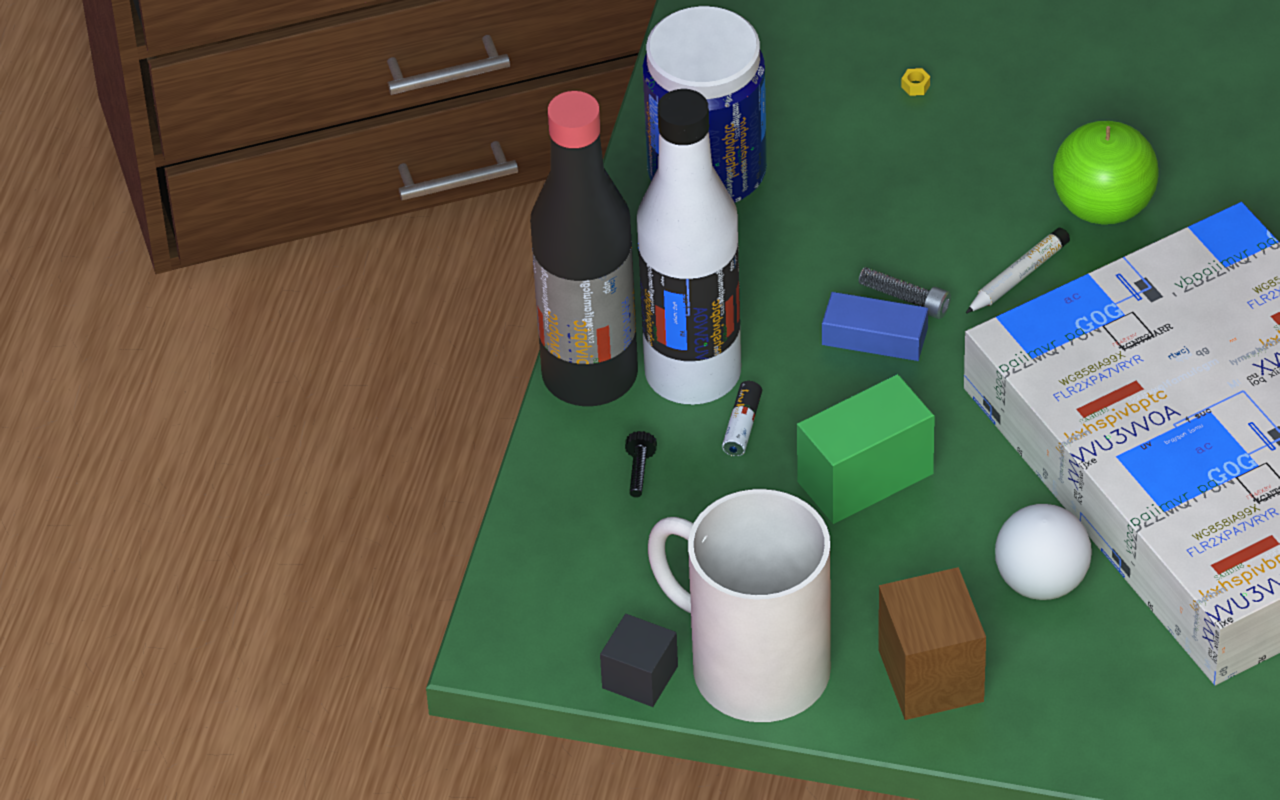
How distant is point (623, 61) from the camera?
4.113m

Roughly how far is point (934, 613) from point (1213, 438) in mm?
217

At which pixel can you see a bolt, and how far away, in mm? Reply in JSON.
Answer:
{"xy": [639, 452], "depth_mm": 2962}

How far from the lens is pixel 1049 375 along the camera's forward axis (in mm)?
2936

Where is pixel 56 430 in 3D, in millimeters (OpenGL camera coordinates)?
(-482, -25, -4030)

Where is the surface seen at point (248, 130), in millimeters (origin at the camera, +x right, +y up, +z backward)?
(-323, 223, -4030)

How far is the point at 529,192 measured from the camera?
418.8cm

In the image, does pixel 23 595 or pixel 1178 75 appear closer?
pixel 1178 75

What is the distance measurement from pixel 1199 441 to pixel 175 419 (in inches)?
52.83

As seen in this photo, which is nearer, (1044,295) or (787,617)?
(787,617)

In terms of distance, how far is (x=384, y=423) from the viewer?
402.3 centimetres

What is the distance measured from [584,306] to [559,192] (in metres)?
0.085

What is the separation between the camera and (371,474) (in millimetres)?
3987

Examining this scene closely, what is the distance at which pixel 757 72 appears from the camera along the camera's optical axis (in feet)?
10.007

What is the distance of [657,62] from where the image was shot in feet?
9.959

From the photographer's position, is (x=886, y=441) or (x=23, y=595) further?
(x=23, y=595)

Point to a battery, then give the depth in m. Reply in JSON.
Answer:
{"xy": [742, 418], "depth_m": 2.975}

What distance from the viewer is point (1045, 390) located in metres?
2.929

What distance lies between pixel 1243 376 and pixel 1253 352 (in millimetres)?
20
